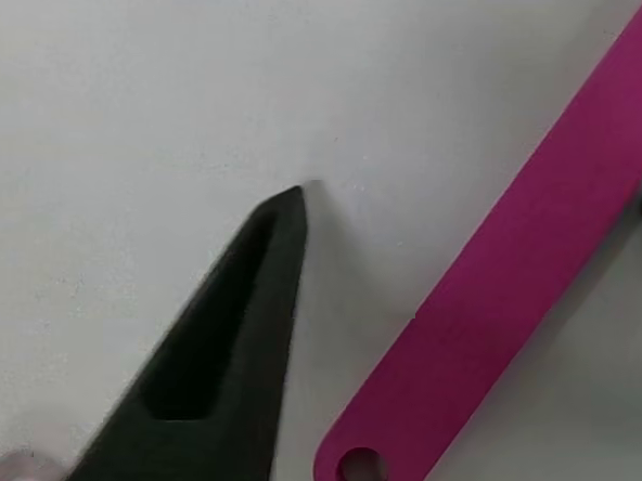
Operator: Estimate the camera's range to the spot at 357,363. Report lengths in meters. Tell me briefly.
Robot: The distance between the lens and the spot at 357,363 is 0.127 meters.
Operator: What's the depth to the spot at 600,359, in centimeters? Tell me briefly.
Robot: The depth of the spot at 600,359 is 11.7 centimeters.
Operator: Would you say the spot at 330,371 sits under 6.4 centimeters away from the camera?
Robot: no
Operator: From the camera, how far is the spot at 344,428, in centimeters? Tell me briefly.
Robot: From the viewpoint of this photo, the spot at 344,428 is 12.0 centimeters away.
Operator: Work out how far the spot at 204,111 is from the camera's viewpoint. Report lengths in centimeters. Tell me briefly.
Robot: Seen from the camera, the spot at 204,111 lies at a depth of 13.9 centimeters.
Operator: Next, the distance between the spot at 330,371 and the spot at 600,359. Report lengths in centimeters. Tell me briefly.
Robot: The estimated distance from the spot at 600,359 to the spot at 330,371 is 4.8 centimeters.
